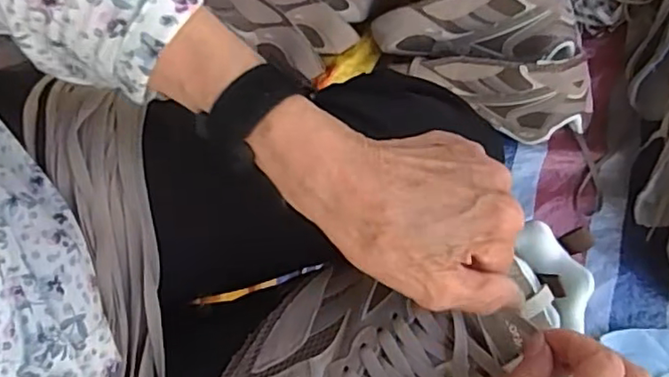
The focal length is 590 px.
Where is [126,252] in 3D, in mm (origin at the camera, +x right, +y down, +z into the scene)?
(-127, 40, 367)

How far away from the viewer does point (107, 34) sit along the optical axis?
0.271m

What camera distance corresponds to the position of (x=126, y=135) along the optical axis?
0.376 m

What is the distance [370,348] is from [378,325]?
14 mm

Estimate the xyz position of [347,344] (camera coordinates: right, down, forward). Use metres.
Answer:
(0.008, 0.090, 0.341)

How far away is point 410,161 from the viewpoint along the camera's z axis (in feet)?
0.935

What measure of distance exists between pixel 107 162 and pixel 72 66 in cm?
6.9

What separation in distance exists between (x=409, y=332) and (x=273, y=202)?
0.195 m

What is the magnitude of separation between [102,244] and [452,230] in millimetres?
217

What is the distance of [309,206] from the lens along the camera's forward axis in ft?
0.886

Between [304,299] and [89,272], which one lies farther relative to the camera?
[304,299]

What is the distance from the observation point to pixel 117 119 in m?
0.384

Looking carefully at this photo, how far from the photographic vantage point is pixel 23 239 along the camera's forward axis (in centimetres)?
32.9

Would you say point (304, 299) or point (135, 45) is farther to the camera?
point (304, 299)

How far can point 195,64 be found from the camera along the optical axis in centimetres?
26.9

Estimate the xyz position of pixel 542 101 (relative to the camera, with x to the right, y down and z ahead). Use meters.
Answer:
(0.251, -0.104, 0.706)

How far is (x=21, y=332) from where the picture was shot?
0.974 feet

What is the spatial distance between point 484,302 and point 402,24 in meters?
0.532

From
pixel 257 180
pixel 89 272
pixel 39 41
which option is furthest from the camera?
pixel 257 180

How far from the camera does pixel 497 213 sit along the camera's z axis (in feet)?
0.898

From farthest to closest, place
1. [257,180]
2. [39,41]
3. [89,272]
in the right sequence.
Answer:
[257,180], [89,272], [39,41]

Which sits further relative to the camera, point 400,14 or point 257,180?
point 400,14

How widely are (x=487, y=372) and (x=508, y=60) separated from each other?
18.50 inches
